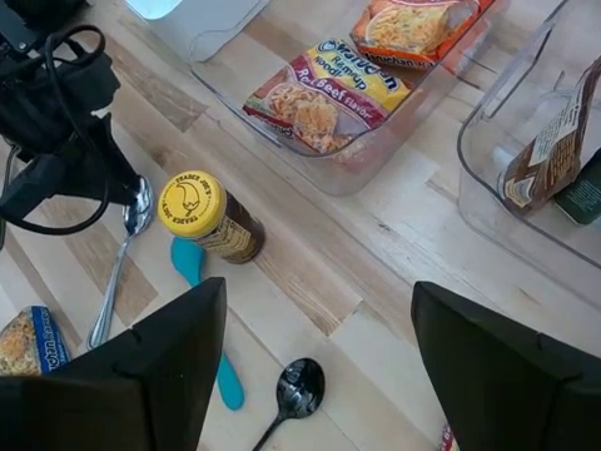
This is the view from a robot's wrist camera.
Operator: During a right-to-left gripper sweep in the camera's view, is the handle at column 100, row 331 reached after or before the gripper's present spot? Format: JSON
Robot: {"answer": "after"}
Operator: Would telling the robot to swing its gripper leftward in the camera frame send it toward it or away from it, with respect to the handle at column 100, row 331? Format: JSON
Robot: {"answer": "toward it"}
